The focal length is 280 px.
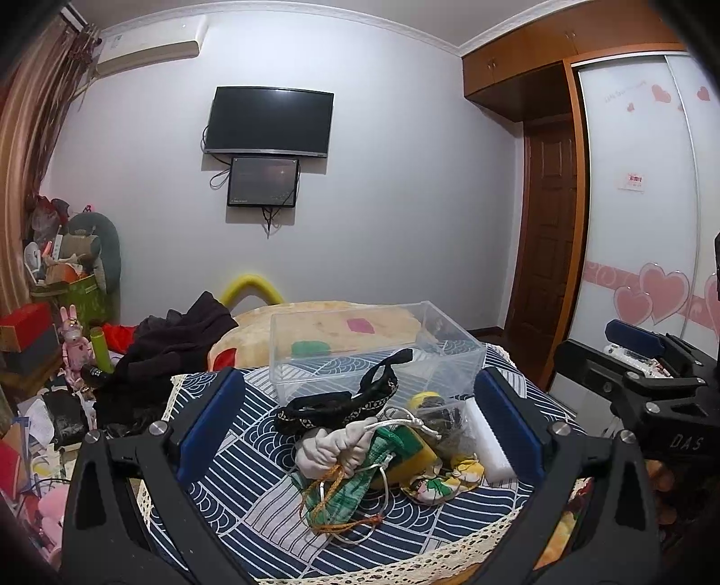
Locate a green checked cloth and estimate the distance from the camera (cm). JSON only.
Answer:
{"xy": [356, 484], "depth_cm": 17.9}

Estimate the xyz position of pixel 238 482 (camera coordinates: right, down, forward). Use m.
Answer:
(-0.115, 0.181, 0.198)

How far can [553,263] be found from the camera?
68.70 inches

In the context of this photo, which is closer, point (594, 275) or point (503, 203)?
point (594, 275)

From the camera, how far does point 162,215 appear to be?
1264 millimetres

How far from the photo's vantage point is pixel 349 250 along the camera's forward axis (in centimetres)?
172.1

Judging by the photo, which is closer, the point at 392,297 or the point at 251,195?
the point at 251,195

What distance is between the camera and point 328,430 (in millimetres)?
205

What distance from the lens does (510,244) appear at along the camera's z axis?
2.179m

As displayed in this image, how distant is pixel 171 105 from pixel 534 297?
2942 mm

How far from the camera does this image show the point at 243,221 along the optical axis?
1456mm

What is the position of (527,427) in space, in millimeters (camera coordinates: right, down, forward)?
(52, 42, 67)

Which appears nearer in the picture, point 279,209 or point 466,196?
point 279,209

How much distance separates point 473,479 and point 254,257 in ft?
5.114

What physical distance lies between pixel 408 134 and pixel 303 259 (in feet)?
3.591

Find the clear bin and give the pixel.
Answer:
(374, 346)

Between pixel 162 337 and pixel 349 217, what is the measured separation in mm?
1254

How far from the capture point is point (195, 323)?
2.608 feet

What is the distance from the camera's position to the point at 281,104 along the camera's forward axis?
1.277m
